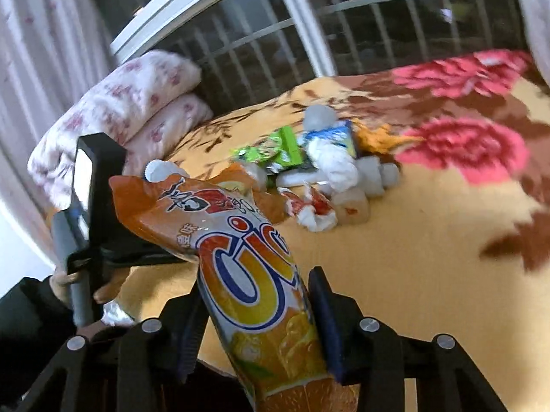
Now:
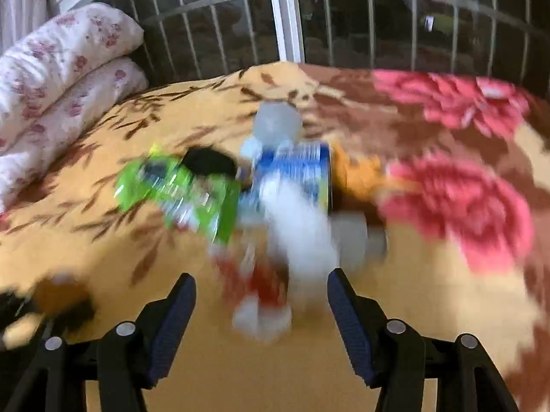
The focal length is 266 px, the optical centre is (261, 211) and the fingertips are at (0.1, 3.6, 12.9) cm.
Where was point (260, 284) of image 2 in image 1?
[314, 202]
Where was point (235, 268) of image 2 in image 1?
[297, 195]
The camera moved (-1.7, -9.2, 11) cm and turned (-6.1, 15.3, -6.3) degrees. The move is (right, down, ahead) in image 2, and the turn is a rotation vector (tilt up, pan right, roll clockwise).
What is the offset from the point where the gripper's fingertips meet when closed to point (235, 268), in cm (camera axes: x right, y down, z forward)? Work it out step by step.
Match in image 1: (297, 195)
Lens distortion: small
Corrected for the turn = (297, 195) rotated by (6.1, -15.3, 6.3) degrees = (229, 166)
Parallax in y = 166 - 268 = -102 px
Pixels from centre = 166 - 211 = -45 px
Depth = (focal length * move down - pixels from centre * move ahead) / parallax = (266 * (-9.2) - (-45) * 11) / (-102) = (-2447.2 - (-495)) / (-102) = -1952.2 / (-102) = 19.1 cm
Right of the camera = (x - centre x) * depth / focal length = (235 - 261) * 19.1 / 266 = -1.9 cm
Down from the camera = (y - centre y) * depth / focal length = (268 - 211) * 19.1 / 266 = 4.1 cm
From the fingertips = (right, down, depth) - fingertips = (-1.9, 4.1, 19.1) - (0.1, 3.6, 12.9) = (-2.0, 0.5, 6.2) cm
Between the fingers? no
